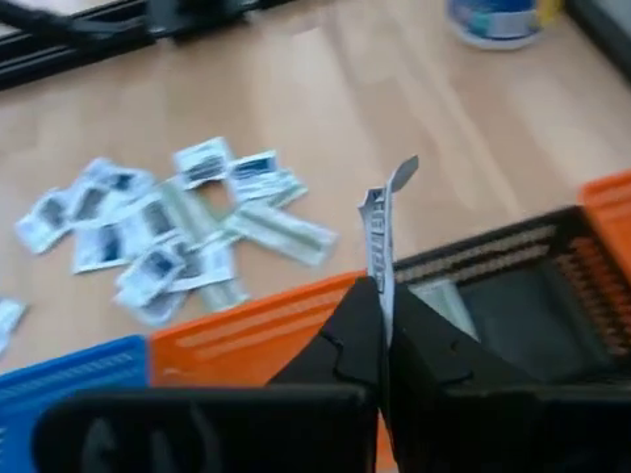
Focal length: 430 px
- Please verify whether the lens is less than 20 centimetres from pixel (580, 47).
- No.
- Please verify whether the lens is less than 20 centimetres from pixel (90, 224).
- No.
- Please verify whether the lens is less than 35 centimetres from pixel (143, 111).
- No.
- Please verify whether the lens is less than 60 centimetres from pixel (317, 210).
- Yes.
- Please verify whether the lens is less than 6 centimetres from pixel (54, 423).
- Yes.
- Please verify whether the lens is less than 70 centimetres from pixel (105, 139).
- Yes.
